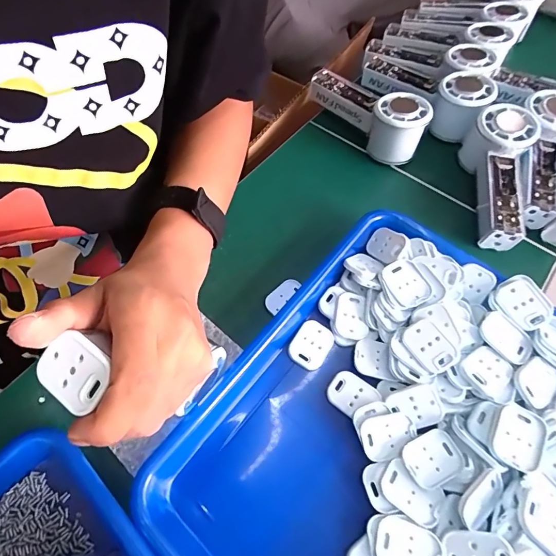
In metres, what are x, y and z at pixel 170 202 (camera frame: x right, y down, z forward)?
(-0.085, -0.060, 0.299)

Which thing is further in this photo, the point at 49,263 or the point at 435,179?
the point at 435,179

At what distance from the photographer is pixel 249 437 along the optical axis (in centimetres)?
32.3

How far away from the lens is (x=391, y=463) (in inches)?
11.93

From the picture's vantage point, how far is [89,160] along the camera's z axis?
9.87 inches

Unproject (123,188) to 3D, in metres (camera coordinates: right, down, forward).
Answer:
(-0.116, -0.068, 0.279)

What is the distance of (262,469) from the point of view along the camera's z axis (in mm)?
314

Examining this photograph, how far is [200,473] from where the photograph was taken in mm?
304

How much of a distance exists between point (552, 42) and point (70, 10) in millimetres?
807

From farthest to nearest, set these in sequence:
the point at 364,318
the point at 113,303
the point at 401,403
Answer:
the point at 364,318 > the point at 401,403 > the point at 113,303

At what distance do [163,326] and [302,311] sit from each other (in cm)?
17.6

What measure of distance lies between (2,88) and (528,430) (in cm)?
39.5

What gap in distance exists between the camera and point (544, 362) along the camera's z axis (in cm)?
33.7

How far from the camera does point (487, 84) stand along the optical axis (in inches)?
17.35

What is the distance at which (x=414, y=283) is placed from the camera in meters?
0.350

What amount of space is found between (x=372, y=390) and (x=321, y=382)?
4.0 centimetres

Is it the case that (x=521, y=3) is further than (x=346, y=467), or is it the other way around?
(x=521, y=3)

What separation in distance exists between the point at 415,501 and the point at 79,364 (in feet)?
0.794

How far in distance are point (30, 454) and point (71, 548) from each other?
0.219ft

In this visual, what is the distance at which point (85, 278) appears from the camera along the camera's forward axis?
341mm

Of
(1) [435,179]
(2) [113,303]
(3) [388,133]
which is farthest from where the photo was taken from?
(1) [435,179]

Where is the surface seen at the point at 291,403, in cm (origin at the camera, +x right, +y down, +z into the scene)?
(0.9, 10.1, 33.2)

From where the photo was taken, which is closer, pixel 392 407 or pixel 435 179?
pixel 392 407
